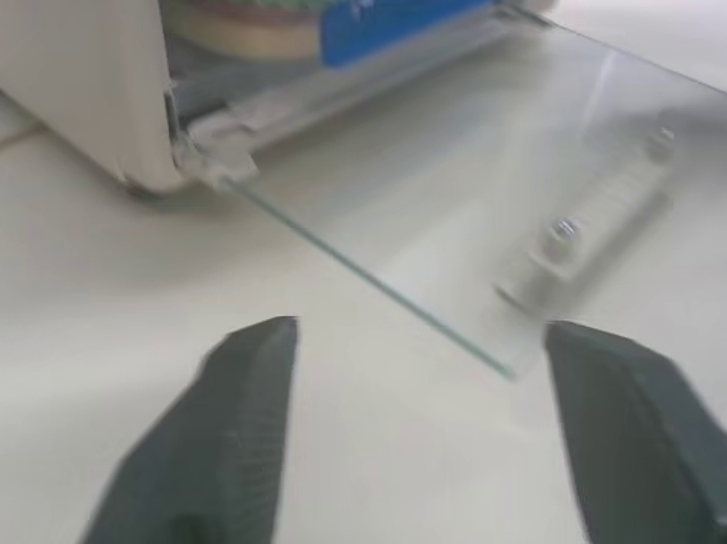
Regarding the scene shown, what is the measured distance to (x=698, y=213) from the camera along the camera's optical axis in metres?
0.26

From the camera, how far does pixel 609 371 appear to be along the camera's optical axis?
0.07 metres

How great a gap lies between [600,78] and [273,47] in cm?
21.6

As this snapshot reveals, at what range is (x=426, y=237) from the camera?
0.792 feet

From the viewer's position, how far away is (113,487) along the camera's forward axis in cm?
6.4

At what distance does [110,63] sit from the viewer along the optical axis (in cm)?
19.6

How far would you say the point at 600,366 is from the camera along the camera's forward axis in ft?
0.25

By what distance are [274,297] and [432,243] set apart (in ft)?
0.22

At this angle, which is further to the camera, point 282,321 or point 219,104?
point 219,104

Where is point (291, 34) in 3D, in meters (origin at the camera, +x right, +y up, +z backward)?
(-0.026, 0.086, -0.222)

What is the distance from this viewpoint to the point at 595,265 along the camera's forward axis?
23.4 cm

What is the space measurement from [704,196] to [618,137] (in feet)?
0.18

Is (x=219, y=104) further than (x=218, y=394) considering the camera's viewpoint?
Yes

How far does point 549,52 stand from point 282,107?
8.05 inches

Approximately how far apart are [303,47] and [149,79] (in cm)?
5.9

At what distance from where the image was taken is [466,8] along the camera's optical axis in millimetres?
283

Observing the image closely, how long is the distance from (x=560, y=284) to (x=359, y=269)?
76 millimetres

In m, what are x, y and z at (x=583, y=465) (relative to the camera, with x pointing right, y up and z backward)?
(0.031, -0.028, -0.083)

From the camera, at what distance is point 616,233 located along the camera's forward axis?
0.25 metres

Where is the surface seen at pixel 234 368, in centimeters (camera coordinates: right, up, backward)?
(-1.6, -1.3, -7.7)

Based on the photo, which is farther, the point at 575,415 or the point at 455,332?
the point at 455,332
